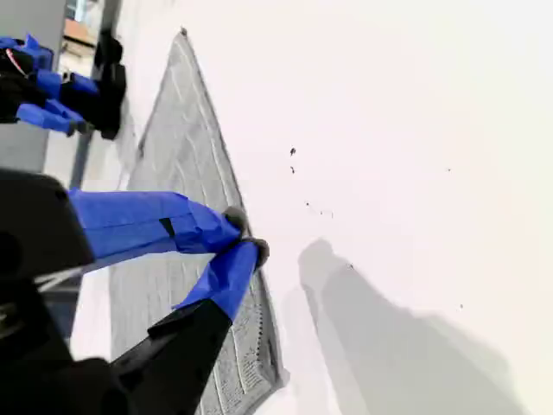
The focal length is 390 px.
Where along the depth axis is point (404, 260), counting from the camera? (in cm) 11.9 cm
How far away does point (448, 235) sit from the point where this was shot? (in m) 0.109 m
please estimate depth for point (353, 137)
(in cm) 14.5 cm
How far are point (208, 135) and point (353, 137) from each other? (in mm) 143 mm
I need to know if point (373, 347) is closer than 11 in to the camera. yes
